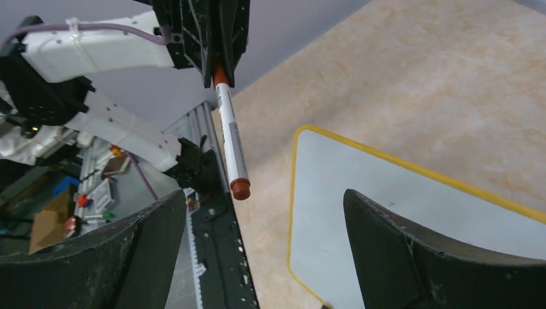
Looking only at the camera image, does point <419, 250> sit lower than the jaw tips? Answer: Yes.
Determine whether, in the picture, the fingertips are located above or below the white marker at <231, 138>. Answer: The fingertips appear below the white marker at <231, 138> in the picture.
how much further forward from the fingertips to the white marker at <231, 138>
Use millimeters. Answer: 30 mm forward.
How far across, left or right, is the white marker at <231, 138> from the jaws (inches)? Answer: 0.8 in to the left to line up with the white marker at <231, 138>.
